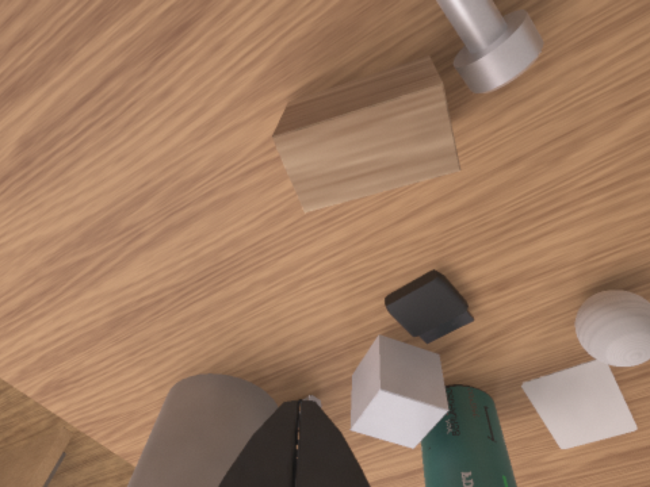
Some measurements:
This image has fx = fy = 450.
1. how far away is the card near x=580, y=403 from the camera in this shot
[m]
0.305
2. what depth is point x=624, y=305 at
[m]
0.226
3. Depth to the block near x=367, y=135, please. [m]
0.167
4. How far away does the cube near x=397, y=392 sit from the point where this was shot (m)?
0.251
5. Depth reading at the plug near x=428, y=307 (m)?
0.255
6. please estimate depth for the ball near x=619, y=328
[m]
0.222
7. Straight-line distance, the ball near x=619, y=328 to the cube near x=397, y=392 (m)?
0.118
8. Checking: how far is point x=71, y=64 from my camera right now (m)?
0.205
